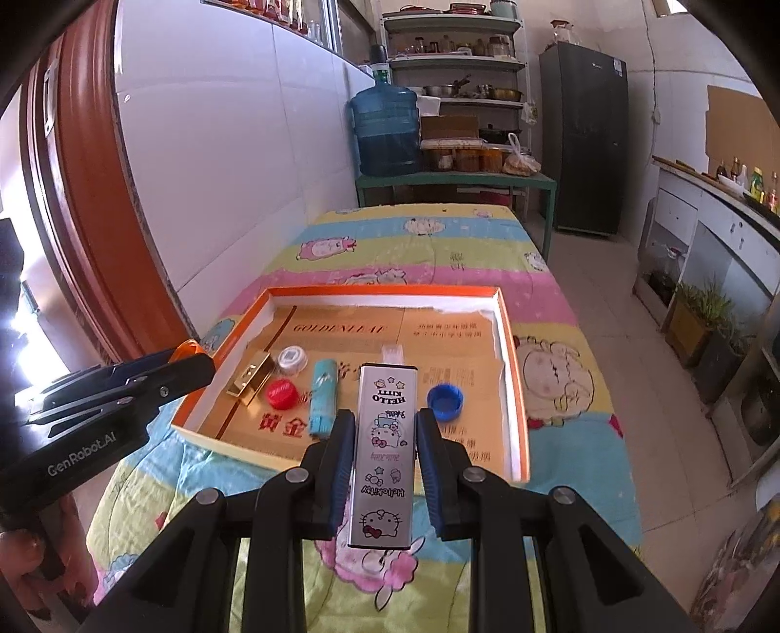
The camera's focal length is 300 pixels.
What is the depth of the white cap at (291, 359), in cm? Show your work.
Physical span ≈ 3.2 cm
Endpoints: (277, 367), (305, 353)
Span in the image = √((305 − 277)² + (367 − 353)²) = 31 px
Distance = focal length × physical span / span in the image = 300 × 3.2 / 31 = 31.0 cm
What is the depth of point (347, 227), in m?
0.628
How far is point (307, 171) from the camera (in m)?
0.671
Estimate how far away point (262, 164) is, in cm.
47.9
